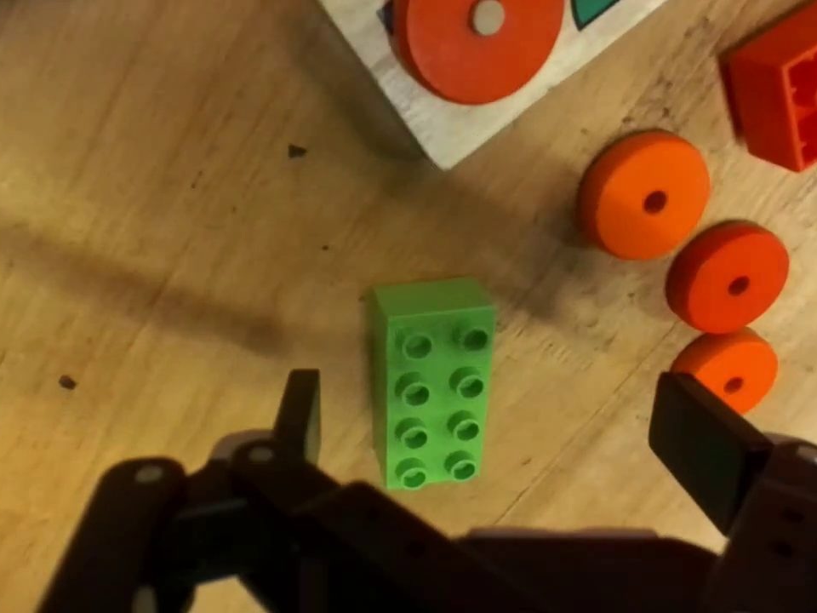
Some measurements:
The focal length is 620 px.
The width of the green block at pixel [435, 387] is 0.033 meters.
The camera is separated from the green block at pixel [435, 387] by 0.178 meters.
